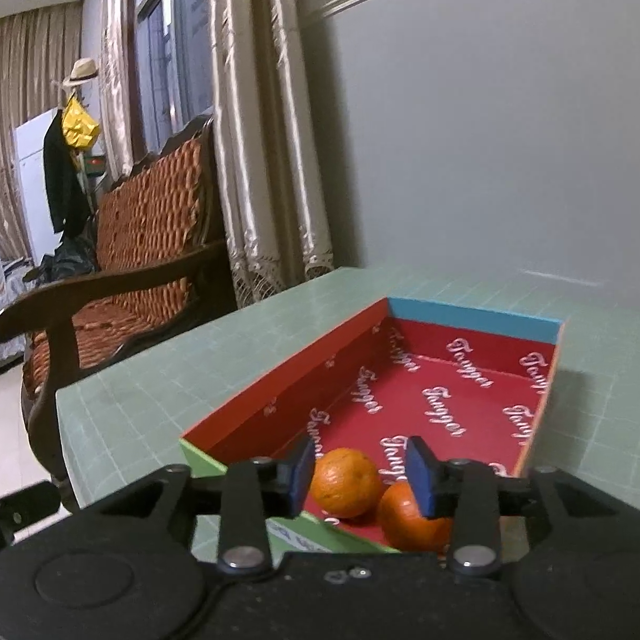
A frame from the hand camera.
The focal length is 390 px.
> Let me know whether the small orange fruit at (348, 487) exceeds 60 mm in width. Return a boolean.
false
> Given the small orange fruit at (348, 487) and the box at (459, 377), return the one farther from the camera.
the box
